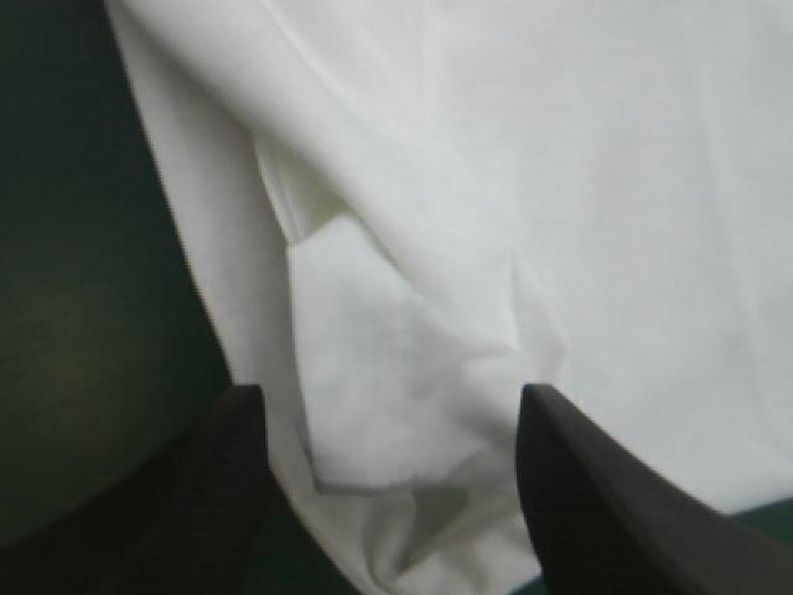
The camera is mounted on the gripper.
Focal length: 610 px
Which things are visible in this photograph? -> White fabric, two dark gripper fingers and a dark surface.
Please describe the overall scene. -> A piece of white fabric lies folded and rumpled on a very dark, greenish surface. Two blurry black gripper fingers extend into view from the bottom corners, on either side of a folded part of the fabric.
Give me the range from the camera to the T-shirt at 558,186. -> Roughly 170 millimetres.
how far sideways is the T-shirt at 558,186 from the tool tip -> Right by 45 millimetres.
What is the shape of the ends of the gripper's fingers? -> Rounded and tapering.
